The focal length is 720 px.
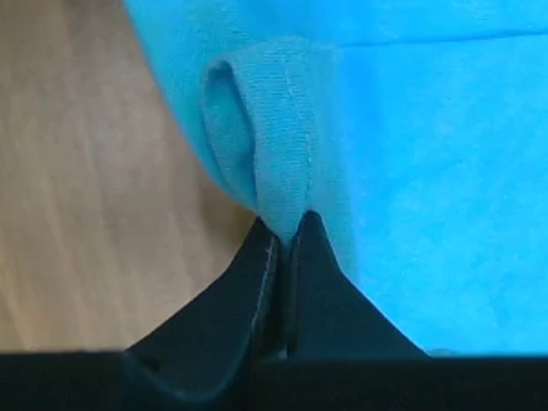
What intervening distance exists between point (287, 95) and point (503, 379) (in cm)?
10.1

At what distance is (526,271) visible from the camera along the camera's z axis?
21.5 centimetres

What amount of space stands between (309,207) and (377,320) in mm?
51

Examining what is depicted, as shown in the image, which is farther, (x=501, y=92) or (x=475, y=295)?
(x=475, y=295)

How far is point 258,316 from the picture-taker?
9.4 centimetres

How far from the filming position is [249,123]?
0.436 feet

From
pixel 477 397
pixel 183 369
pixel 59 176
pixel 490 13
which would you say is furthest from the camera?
pixel 59 176

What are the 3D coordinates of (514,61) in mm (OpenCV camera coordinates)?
(67, -40, 193)

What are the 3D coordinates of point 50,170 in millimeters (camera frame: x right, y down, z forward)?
(-64, -10, 210)

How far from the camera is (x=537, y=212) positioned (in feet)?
0.683

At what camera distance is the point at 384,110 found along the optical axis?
0.650 ft

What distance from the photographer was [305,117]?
13.2cm

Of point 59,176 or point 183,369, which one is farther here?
point 59,176

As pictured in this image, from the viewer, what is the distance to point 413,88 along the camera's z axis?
19.6 cm

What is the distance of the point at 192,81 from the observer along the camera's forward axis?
14.2cm

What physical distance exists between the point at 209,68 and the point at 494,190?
0.108 m

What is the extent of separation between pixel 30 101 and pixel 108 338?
76mm

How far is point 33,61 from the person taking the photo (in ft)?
0.653

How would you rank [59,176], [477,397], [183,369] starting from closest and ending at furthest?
[477,397] < [183,369] < [59,176]

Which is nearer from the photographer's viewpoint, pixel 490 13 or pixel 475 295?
pixel 490 13

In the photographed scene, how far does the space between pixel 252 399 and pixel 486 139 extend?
0.566 ft

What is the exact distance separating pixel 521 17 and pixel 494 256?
71 millimetres

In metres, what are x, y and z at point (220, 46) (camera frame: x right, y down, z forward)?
(-0.011, -0.032, 0.143)
